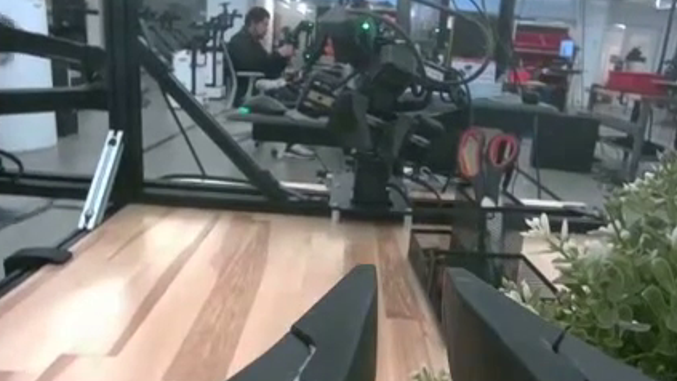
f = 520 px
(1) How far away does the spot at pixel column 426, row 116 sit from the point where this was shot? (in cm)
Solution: I'd estimate 65.9 centimetres.
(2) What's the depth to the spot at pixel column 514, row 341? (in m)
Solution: 0.071 metres from the camera.
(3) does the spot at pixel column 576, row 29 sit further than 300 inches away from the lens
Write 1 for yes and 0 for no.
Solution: 0
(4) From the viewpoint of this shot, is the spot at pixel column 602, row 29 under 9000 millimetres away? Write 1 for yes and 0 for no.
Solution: 1
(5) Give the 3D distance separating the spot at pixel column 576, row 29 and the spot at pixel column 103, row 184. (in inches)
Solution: I'd say 162.5 inches.
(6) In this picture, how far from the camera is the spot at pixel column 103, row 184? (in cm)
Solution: Its depth is about 70.4 centimetres.
